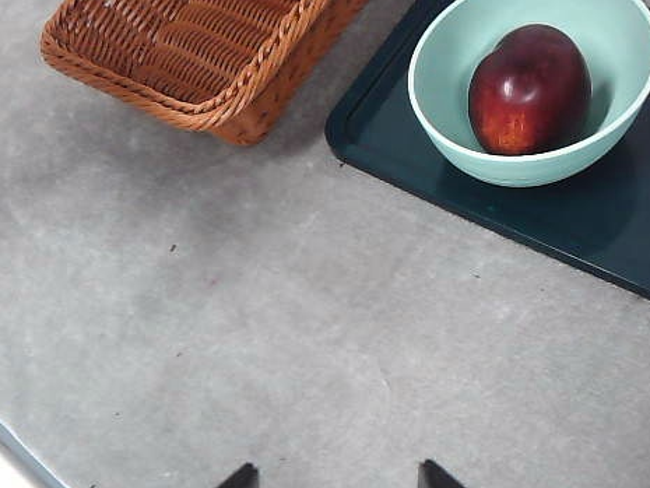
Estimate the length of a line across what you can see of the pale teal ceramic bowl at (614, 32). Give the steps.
Actual span ≈ 11.2 cm
Edge pixels: (410, 92), (649, 92)
Span in pixels = 649 − 410 = 239 px
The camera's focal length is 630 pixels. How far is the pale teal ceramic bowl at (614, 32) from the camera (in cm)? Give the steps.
Depth = focal length × actual span ÷ span in pixels = 630 × 11.2 ÷ 239 = 29.5 cm
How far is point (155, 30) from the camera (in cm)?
48.2
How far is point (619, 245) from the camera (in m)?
0.32
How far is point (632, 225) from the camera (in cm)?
32.5
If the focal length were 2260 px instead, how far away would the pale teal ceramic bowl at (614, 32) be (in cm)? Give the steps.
Depth = focal length × actual span ÷ span in pixels = 2260 × 11.2 ÷ 239 = 105.9 cm
